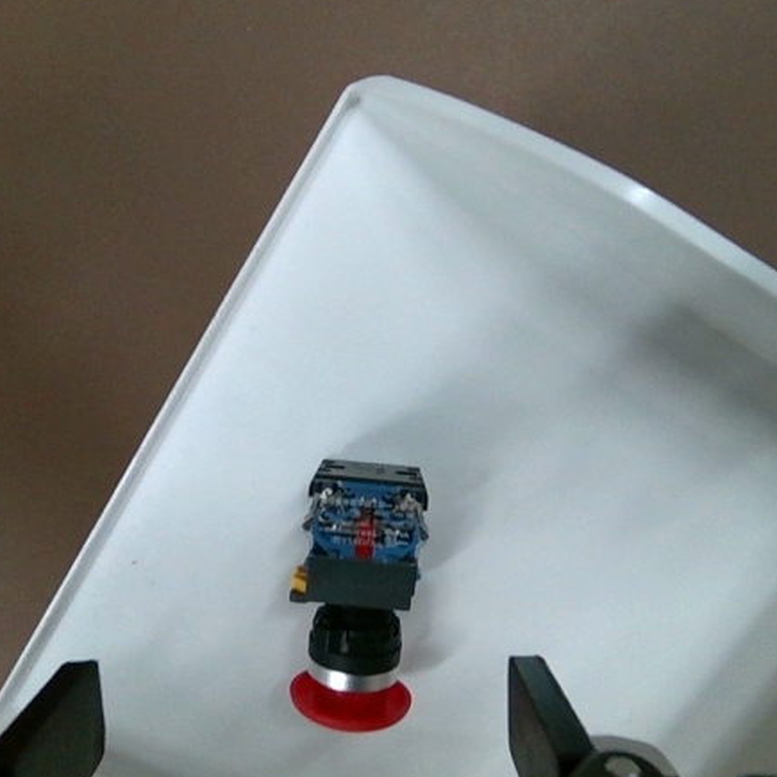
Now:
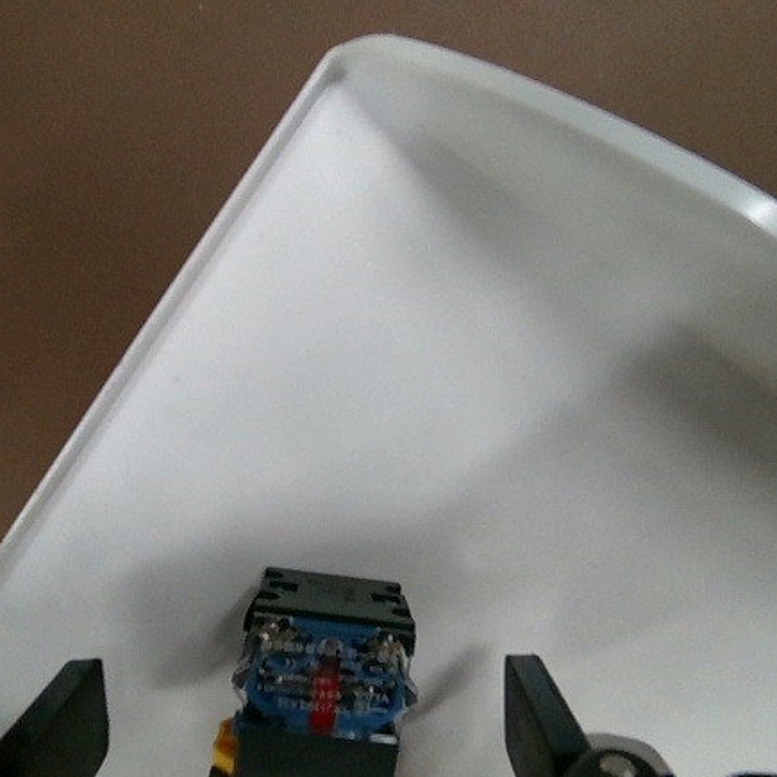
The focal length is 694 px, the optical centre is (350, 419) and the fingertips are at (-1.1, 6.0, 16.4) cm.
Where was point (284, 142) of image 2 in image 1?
[322, 154]
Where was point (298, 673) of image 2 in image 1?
[346, 519]
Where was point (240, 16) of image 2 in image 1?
[283, 33]
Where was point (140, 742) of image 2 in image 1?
[243, 573]
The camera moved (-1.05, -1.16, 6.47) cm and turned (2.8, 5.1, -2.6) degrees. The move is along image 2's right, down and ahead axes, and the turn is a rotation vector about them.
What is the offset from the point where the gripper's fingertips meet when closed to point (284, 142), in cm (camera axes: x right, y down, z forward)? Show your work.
In image 1: (322, 154)
Lens distortion: small
Without the rotation = (322, 154) rotated by (-2.8, -5.1, 2.6) degrees = (272, 188)
Disparity in y = 188 − 142 = 46 px
Pixels from centre = 188 − 419 = -231 px
Depth = (focal length × move down − pixels from centre × move ahead) ÷ disparity = (694 × (-1.16) − (-231) × 6.47) ÷ 46 = (-805.04 − (-1494.57)) ÷ 46 = 689.53 ÷ 46 = 15.0 cm
Right of the camera = (x − centre x) × depth ÷ focal length = (284 − 350) × 15.0 ÷ 694 = -1.4 cm
Down from the camera = (y − centre y) × depth ÷ focal length = (142 − 419) × 15.0 ÷ 694 = -6.0 cm
Offset = (right, down, depth) − fingertips = (-1.4, -6.0, 15.0) − (-1.1, 6.0, 16.4) = (-0.3, -12.0, -1.4) cm
Would the fingertips close on that exact spot? no
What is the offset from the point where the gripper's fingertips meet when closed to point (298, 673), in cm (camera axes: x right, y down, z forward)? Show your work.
In image 1: (346, 519)
Lens distortion: small
Without the rotation = (346, 519) rotated by (-2.8, -5.1, 2.6) degrees = (278, 553)
Disparity in y = 553 − 673 = -120 px
Pixels from centre = 553 − 419 = 134 px
Depth = (focal length × move down − pixels from centre × move ahead) ÷ disparity = (694 × (-1.16) − 134 × 6.47) ÷ (-120) = (-805.04 − 866.98) ÷ (-120) = -1672.02 ÷ (-120) = 13.9 cm
Right of the camera = (x − centre x) × depth ÷ focal length = (298 − 350) × 13.9 ÷ 694 = -1.0 cm
Down from the camera = (y − centre y) × depth ÷ focal length = (673 − 419) × 13.9 ÷ 694 = 5.1 cm
Offset = (right, down, depth) − fingertips = (-1.0, 5.1, 13.9) − (-1.1, 6.0, 16.4) = (0.1, -0.9, -2.5) cm
Would the fingertips close on that exact spot? maybe
